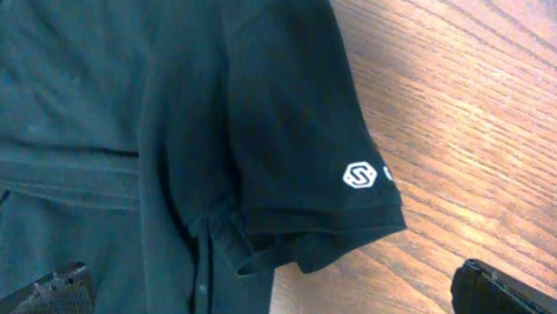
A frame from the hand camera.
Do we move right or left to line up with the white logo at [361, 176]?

right

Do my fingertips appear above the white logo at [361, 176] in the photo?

no

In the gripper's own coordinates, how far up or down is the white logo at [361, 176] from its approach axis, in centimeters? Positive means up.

-4.5

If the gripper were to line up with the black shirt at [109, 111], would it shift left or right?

left

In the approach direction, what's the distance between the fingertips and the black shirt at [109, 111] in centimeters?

14.2

